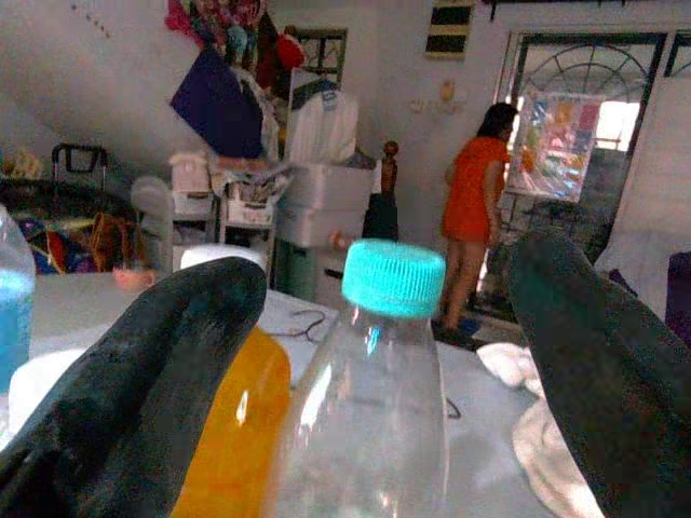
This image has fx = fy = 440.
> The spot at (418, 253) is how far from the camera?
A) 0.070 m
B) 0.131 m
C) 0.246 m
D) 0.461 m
B) 0.131 m
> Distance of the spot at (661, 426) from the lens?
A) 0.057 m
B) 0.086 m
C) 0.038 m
A) 0.057 m
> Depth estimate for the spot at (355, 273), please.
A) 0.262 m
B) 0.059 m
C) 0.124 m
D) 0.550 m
C) 0.124 m
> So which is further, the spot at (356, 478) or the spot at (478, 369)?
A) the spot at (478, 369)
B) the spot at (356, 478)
A) the spot at (478, 369)
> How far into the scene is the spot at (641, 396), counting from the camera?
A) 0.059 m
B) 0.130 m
A) 0.059 m
